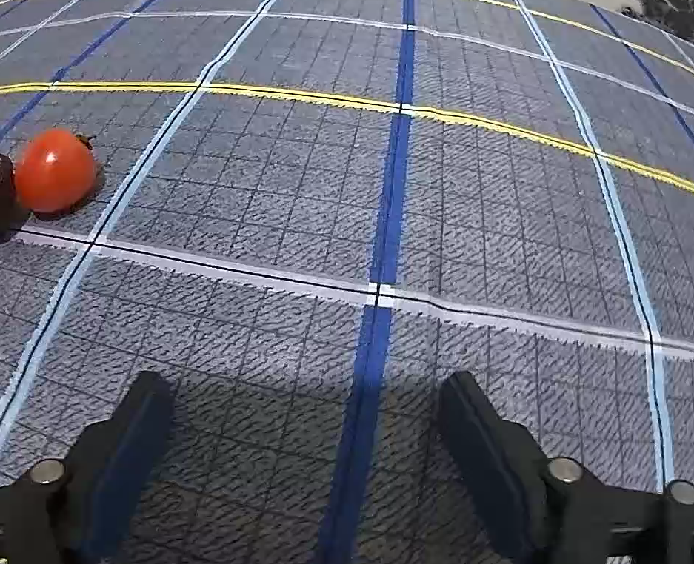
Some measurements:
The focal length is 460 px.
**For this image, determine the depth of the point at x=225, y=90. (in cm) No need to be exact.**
21 centimetres

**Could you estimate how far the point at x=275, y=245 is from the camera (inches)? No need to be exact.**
6 inches

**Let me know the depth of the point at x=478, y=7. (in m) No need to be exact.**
0.31 metres

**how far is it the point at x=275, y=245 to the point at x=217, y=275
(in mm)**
23 millimetres

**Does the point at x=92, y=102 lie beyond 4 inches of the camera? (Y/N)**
Y

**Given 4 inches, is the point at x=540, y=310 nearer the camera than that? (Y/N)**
N

